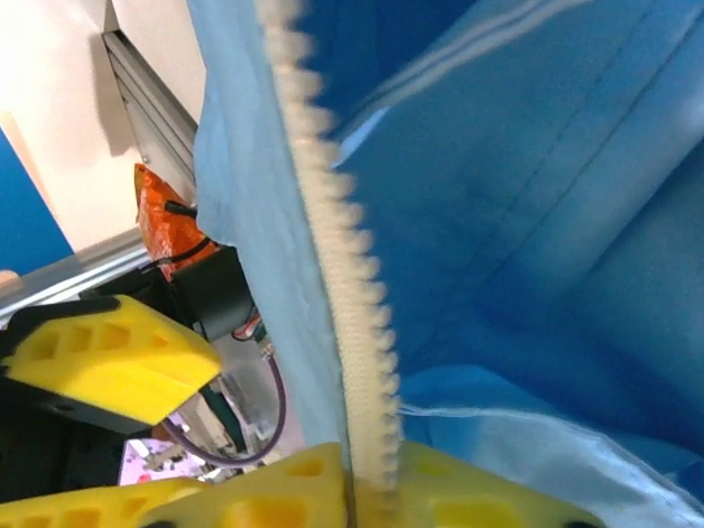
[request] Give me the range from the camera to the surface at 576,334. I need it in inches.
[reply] 5.2
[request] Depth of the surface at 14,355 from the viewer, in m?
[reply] 0.167
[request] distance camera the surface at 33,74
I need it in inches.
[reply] 20.4
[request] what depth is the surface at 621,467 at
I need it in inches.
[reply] 4.0
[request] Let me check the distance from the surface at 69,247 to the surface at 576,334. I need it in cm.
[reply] 70.6
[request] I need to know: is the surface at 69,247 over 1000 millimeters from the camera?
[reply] No.
